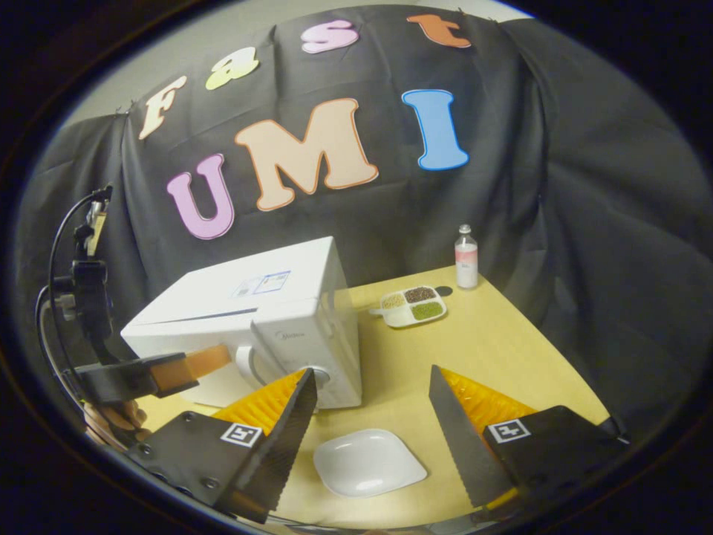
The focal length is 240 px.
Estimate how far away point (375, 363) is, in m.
0.442
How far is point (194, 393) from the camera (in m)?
0.308
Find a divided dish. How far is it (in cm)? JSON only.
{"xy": [412, 306], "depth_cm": 57.8}
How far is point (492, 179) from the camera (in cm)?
58.3
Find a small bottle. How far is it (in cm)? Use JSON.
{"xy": [467, 258], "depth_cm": 54.3}
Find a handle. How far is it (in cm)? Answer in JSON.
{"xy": [244, 365], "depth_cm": 23.6}
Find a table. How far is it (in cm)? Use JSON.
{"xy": [488, 350], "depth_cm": 39.5}
